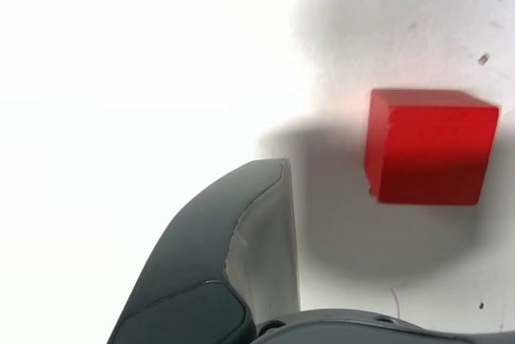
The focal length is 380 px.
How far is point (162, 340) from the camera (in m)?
0.066
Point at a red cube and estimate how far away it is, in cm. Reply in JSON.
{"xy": [430, 138], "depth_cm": 14.0}
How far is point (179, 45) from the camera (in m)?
0.166
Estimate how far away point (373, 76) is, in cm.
16.8
